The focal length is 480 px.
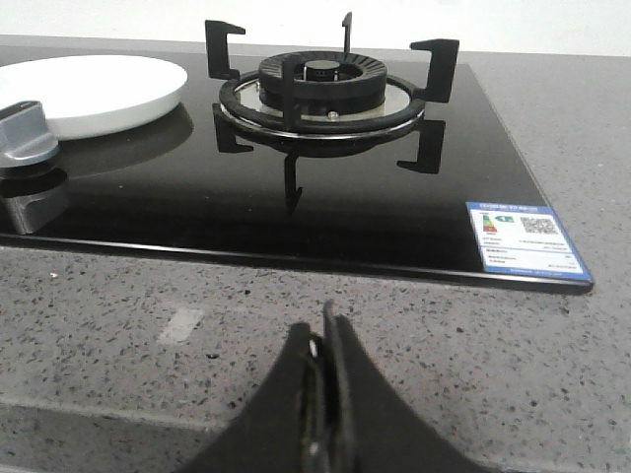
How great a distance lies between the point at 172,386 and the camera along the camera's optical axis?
0.569 feet

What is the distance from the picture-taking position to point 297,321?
203 mm

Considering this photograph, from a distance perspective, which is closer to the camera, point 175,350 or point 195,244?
point 175,350

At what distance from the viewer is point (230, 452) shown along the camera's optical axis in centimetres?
6.4

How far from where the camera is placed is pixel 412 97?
41.6 cm

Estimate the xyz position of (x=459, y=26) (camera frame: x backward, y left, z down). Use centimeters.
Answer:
(-64.4, -19.4, -26.2)

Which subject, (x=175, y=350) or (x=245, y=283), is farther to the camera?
(x=245, y=283)

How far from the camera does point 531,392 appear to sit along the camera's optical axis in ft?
0.570

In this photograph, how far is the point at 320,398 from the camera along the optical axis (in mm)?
90

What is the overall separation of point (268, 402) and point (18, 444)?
0.122 m

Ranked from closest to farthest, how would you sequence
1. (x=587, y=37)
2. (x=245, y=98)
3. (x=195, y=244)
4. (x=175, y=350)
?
(x=175, y=350), (x=195, y=244), (x=245, y=98), (x=587, y=37)

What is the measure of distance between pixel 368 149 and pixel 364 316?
0.172 metres

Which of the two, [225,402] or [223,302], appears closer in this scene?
[225,402]

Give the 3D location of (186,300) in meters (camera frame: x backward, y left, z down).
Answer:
(-0.213, 0.055, 0.033)

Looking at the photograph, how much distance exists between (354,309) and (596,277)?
0.393 ft

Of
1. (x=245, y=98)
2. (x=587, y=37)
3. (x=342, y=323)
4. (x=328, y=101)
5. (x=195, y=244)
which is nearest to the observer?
(x=342, y=323)

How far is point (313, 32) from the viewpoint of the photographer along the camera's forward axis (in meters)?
0.670

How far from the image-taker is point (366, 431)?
6.7 cm

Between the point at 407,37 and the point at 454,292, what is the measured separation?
1.728 ft

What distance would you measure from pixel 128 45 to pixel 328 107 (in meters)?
0.408

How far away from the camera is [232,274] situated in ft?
0.752

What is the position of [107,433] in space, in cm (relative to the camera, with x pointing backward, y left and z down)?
(-15.8, 6.6, 6.7)

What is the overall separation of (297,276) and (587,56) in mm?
599
